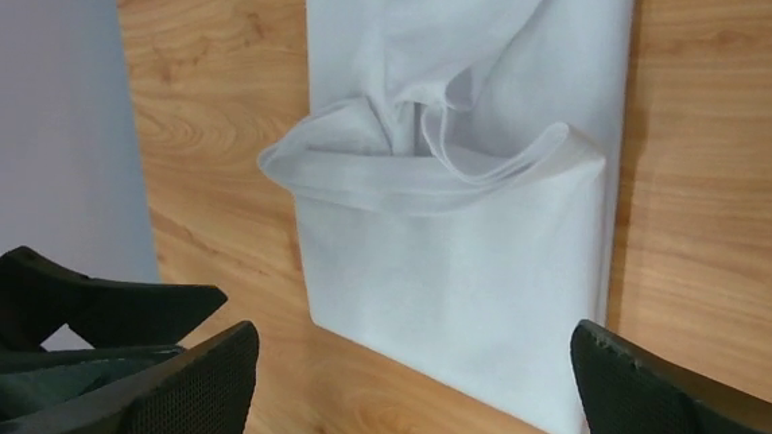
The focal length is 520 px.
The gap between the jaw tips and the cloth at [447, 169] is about 145 millimetres.
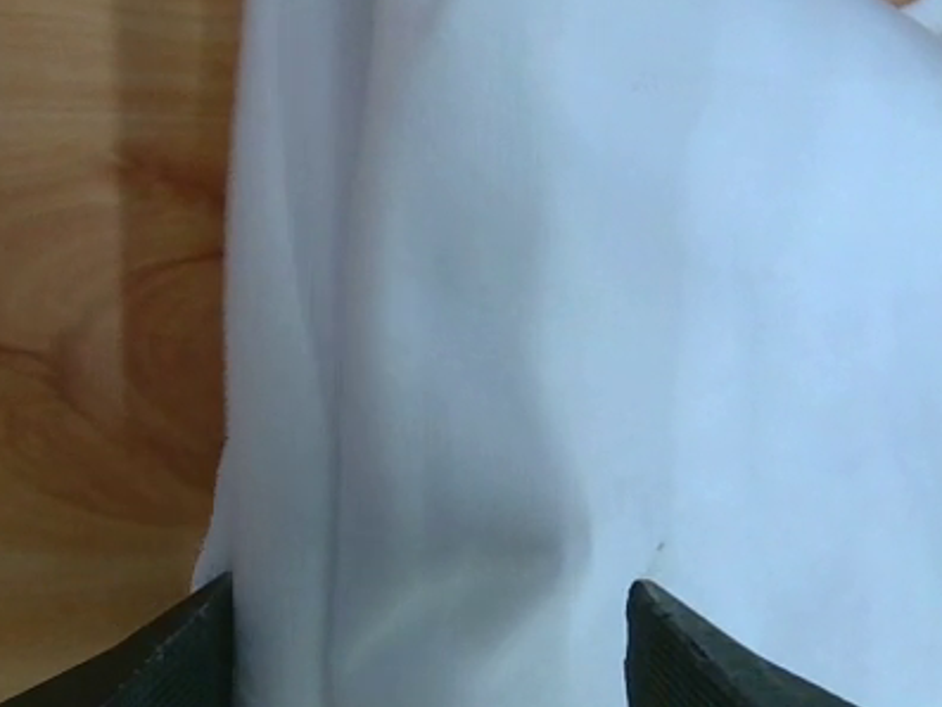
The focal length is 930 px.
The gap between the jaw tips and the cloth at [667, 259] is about 75 millimetres.
